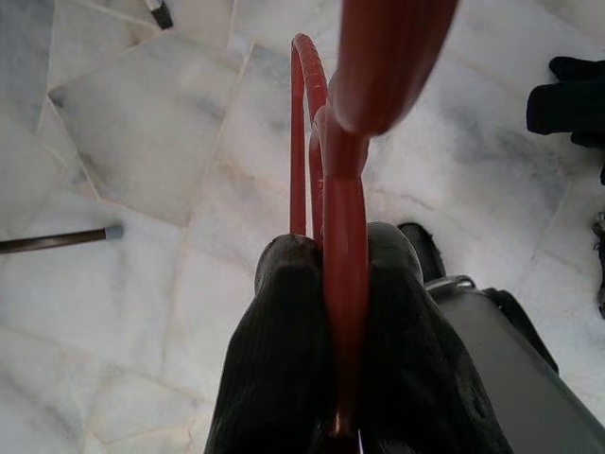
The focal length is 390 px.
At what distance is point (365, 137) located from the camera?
64 mm

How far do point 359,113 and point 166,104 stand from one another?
2.094ft

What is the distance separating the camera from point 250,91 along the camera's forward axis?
0.61 meters

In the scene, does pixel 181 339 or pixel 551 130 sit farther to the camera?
pixel 181 339

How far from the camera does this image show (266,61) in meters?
0.61

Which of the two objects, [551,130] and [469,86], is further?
[469,86]

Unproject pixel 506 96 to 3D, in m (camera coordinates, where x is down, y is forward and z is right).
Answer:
(-0.197, 0.580, 0.307)

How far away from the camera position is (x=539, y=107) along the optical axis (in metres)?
0.44

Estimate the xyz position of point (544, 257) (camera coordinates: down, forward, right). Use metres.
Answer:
(0.052, 0.602, 0.380)

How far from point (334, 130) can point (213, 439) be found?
5.1cm

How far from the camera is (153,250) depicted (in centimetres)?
65.4

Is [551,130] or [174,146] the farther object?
[174,146]

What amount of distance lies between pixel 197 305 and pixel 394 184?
39.1 cm

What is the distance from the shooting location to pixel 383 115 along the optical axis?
6.5 centimetres

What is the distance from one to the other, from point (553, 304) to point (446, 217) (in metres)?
0.22

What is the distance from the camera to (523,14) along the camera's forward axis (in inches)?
22.26

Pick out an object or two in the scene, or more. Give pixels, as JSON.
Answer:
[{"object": "glossy red hanger", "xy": [325, 203]}]

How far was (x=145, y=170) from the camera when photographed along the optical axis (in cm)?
64.2
